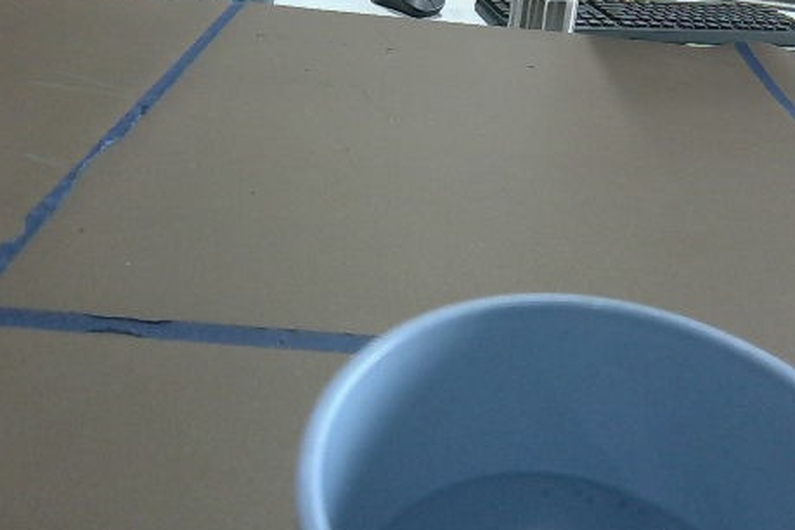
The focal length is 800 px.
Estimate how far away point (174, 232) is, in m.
0.335
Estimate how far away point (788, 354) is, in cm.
30.4
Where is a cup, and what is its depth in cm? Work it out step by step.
Pixel: (539, 7)
Endpoints: (511, 4), (575, 10)
Size in the image = sqrt((575 - 511)^2 + (10 - 4)^2) = 64 px
True size: about 5.4 cm
Distance = focal length * true size / size in the image = 800 * 5.4 / 64 = 67.5 cm
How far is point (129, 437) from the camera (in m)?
0.235
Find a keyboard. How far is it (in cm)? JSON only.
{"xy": [678, 21], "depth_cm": 103.0}
